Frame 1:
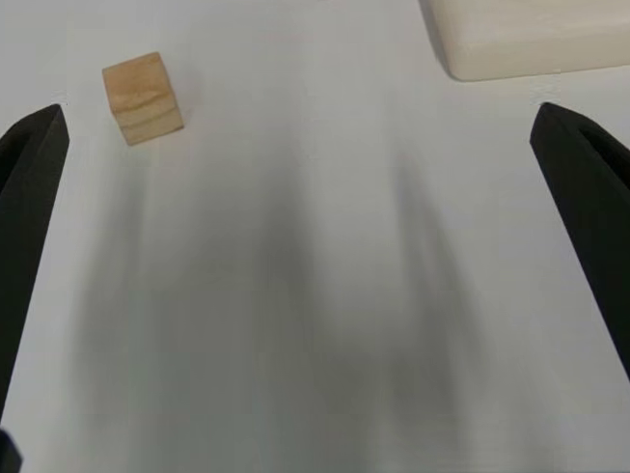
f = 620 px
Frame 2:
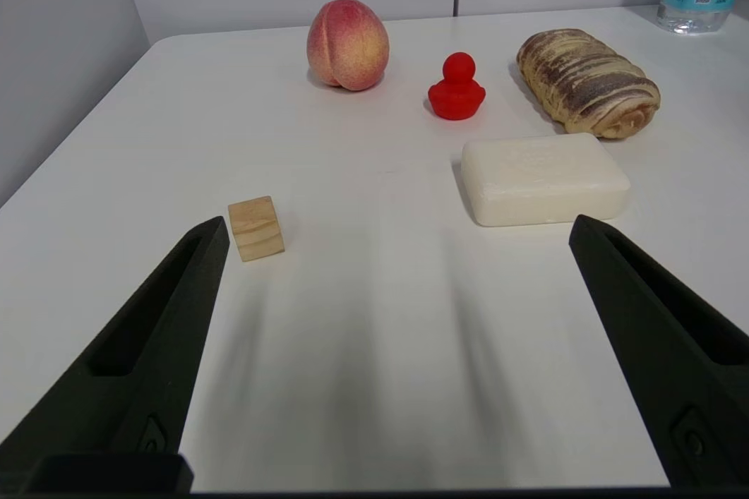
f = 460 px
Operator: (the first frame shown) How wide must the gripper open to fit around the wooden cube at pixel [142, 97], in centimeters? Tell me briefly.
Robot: The physical width of the wooden cube at pixel [142, 97] comes out to 2.6 cm.
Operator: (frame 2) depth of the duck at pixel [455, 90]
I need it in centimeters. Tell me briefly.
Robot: The depth of the duck at pixel [455, 90] is 35.7 cm.
